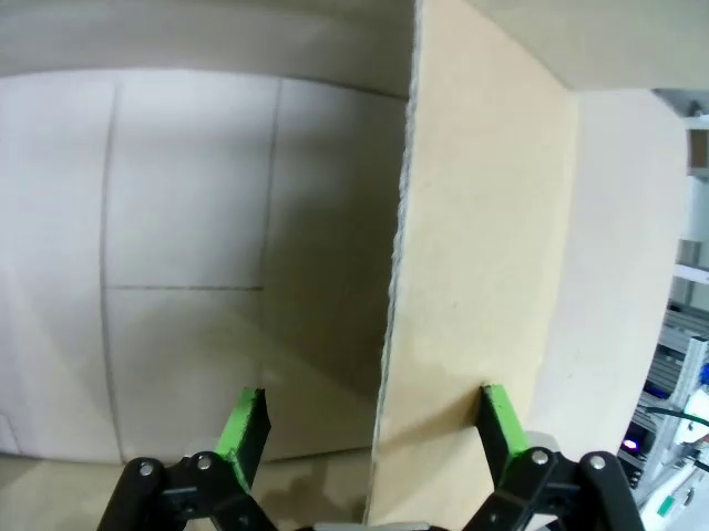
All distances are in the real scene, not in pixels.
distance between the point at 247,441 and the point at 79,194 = 165 millimeters.
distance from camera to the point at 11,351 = 179 millimeters.
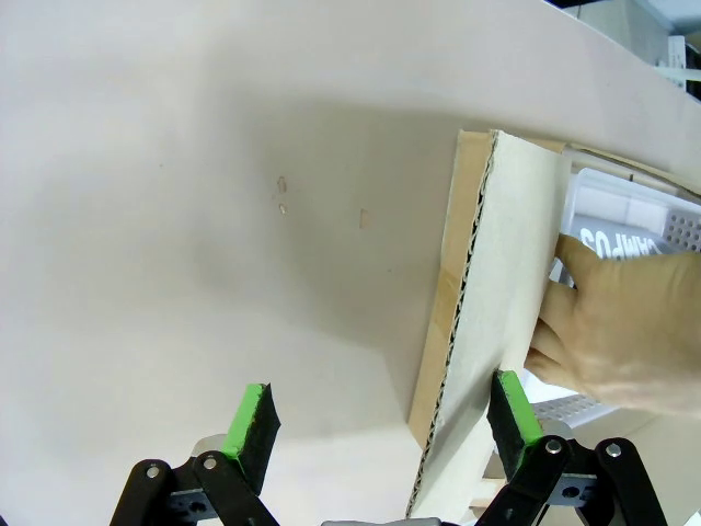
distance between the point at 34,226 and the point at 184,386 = 148 millimeters.
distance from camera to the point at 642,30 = 1220 millimeters.
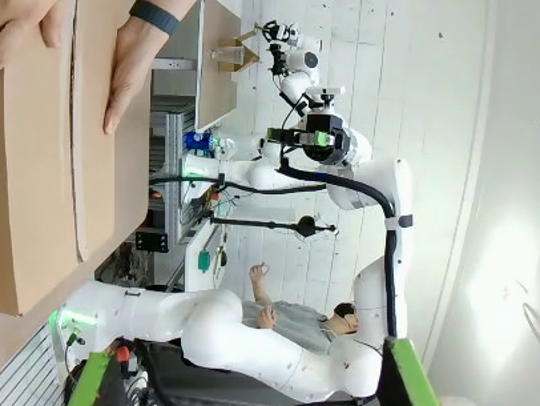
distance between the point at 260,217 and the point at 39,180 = 2737 millimeters.
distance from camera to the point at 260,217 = 3154 millimeters.
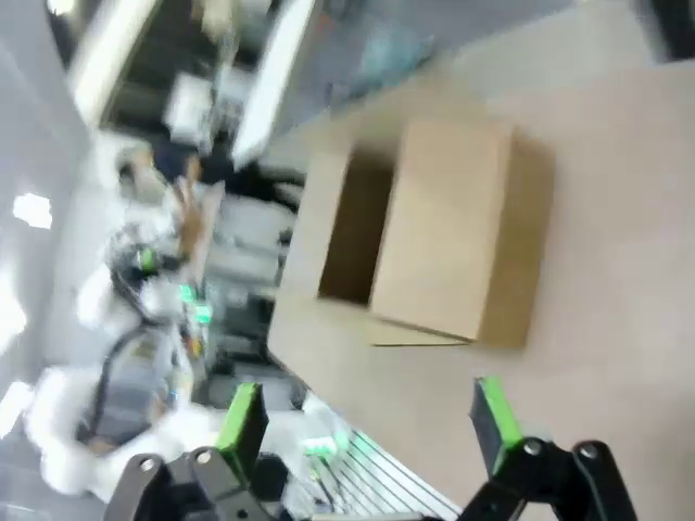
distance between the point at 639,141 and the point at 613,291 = 169 millimeters.
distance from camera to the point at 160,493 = 84 millimeters.
